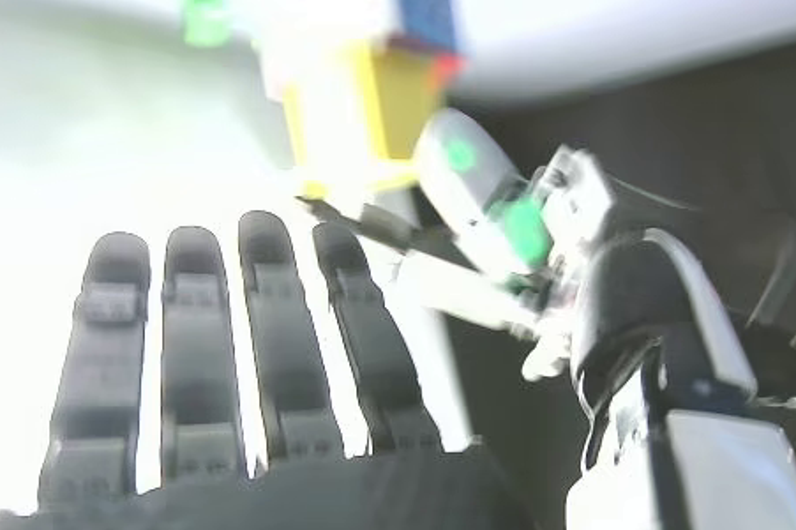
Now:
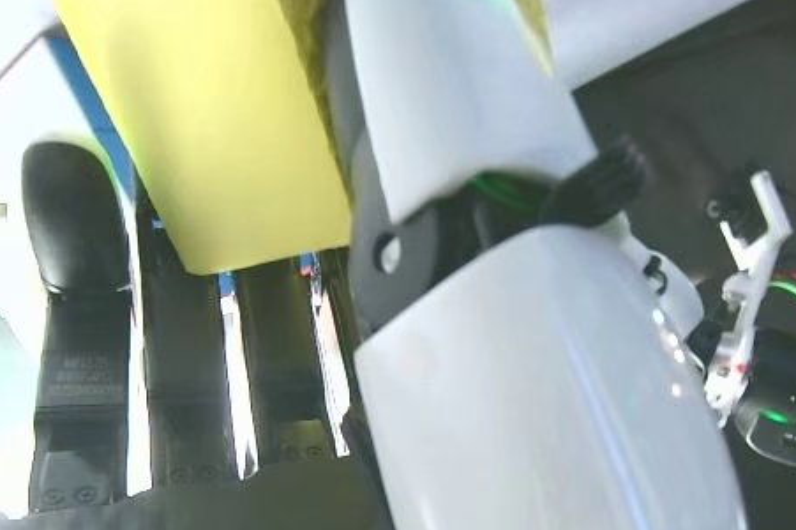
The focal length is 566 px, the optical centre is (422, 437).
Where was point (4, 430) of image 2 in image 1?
[192, 172]
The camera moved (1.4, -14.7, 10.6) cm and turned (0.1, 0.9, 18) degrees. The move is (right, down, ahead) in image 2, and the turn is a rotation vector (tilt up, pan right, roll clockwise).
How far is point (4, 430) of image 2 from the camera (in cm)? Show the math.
Same point in image 1: (192, 172)
Lens distortion: too large to triangulate
Depth by eye ≈ 36.3 cm
